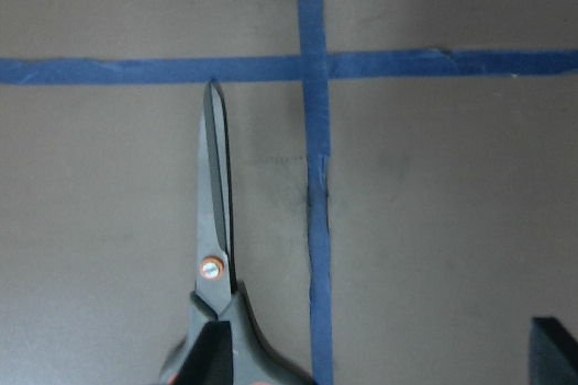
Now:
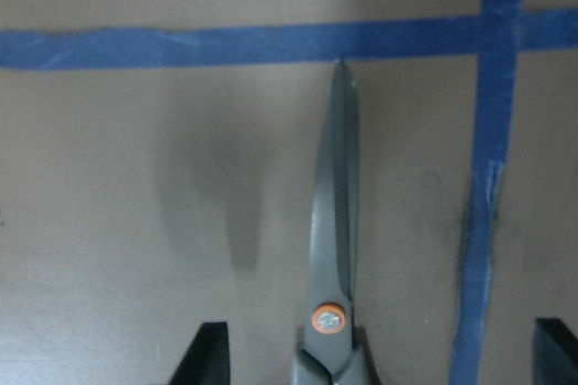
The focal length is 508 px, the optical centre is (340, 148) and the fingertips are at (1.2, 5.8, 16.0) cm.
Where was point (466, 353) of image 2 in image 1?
[320, 303]
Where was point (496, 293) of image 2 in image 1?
[334, 254]
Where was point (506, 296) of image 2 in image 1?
[342, 257]
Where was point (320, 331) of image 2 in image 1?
[206, 278]
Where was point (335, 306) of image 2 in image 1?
[215, 258]
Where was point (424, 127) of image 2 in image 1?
[272, 130]
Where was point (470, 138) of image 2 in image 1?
[304, 138]
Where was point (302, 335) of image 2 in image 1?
[197, 284]
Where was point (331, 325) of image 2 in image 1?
[213, 273]
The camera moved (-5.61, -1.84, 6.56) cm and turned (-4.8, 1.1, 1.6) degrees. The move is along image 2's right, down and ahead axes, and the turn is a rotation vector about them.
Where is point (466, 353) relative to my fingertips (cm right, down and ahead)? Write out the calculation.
Match in image 1: (320, 303)
Lens distortion: small
Without the rotation = (320, 303) rotated by (4.8, -1.1, -1.6) degrees = (314, 258)
Disparity in x = 314 - 466 = -152 px
Pixels from centre = 314 - 340 = -26 px
Depth = (focal length * move right - pixels from centre * move ahead) / disparity = (508 * (-5.61) - (-26) * 6.56) / (-152) = (-2849.88 - (-170.56)) / (-152) = -2679.32 / (-152) = 17.6 cm
Right of the camera = (x - centre x) * depth / focal length = (466 - 340) * 17.6 / 508 = 4.4 cm
Down from the camera = (y - centre y) * depth / focal length = (353 - 148) * 17.6 / 508 = 7.1 cm
From the fingertips = (right, down, depth) - fingertips = (4.4, 7.1, 17.6) - (1.2, 5.8, 16.0) = (3.2, 1.3, 1.6) cm
Would closing now pinch that exact spot? maybe
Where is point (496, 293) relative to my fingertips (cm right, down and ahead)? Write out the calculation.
Match in image 1: (334, 254)
Lens distortion: small
Without the rotation = (334, 254) rotated by (4.8, -1.1, -1.6) degrees = (327, 211)
Disparity in x = 327 - 496 = -169 px
Pixels from centre = 327 - 340 = -13 px
Depth = (focal length * move right - pixels from centre * move ahead) / disparity = (508 * (-5.61) - (-13) * 6.56) / (-169) = (-2849.88 - (-85.28)) / (-169) = -2764.6 / (-169) = 16.4 cm
Right of the camera = (x - centre x) * depth / focal length = (496 - 340) * 16.4 / 508 = 5.0 cm
Down from the camera = (y - centre y) * depth / focal length = (293 - 148) * 16.4 / 508 = 4.7 cm
From the fingertips = (right, down, depth) - fingertips = (5.0, 4.7, 16.4) - (1.2, 5.8, 16.0) = (3.8, -1.1, 0.4) cm
Would closing now pinch that exact spot? maybe
